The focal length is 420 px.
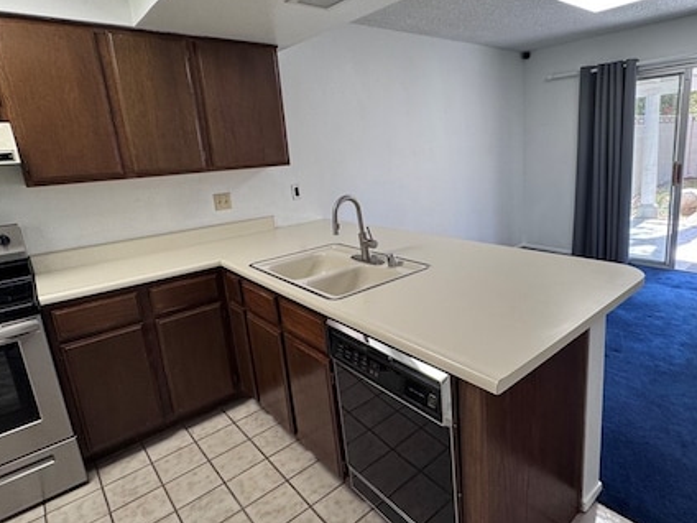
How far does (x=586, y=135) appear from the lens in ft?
13.6

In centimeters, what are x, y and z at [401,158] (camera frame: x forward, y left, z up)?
(378, -52, 95)

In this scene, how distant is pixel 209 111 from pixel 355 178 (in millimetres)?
1339

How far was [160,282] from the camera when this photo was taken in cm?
223

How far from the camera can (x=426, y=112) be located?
388cm

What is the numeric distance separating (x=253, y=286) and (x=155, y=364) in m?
0.66

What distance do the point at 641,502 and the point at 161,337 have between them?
7.46 ft

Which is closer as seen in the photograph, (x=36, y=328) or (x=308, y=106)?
(x=36, y=328)

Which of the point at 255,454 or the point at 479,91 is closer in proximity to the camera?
the point at 255,454

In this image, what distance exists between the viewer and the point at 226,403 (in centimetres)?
265

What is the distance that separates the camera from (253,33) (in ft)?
7.65

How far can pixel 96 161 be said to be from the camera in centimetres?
224

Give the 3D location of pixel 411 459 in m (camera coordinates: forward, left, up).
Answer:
(1.40, -0.22, -0.64)

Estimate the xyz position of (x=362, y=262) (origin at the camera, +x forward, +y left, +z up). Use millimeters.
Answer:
(2104, -88, 3)

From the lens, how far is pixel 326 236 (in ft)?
8.92

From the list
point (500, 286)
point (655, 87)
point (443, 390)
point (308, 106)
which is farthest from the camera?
point (655, 87)

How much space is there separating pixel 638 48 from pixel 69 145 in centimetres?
464

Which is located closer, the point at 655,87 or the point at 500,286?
the point at 500,286

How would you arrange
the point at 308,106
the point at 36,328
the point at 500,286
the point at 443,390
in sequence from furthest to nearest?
1. the point at 308,106
2. the point at 36,328
3. the point at 500,286
4. the point at 443,390

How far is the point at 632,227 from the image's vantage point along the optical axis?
422 centimetres

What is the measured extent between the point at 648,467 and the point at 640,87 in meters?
3.77

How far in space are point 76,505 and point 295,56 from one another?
2.80 metres

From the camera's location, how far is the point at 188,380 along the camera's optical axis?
2.41 metres
